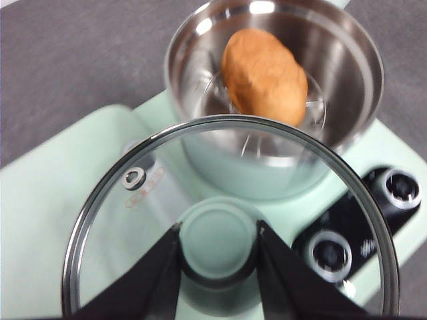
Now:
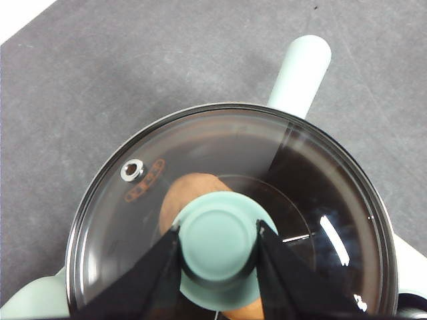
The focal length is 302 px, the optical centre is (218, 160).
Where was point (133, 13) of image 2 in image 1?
out of view
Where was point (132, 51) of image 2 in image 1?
out of view
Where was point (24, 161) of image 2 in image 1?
[89, 58]
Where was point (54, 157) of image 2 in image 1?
[114, 58]
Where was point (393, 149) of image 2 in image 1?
[392, 90]
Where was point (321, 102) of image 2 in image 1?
hidden
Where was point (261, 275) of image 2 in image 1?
on the gripper
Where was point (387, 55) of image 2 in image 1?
[396, 25]
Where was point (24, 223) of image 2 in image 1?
[83, 102]
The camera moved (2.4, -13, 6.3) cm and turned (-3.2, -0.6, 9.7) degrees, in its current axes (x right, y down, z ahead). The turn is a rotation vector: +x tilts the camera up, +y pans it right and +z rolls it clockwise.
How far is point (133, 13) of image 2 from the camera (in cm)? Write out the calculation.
Match in image 1: out of view, so can't triangulate
Depth by eye ≈ 39.8 cm
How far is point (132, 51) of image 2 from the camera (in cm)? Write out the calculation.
Match in image 1: out of view, so can't triangulate
Depth by eye ≈ 37.6 cm
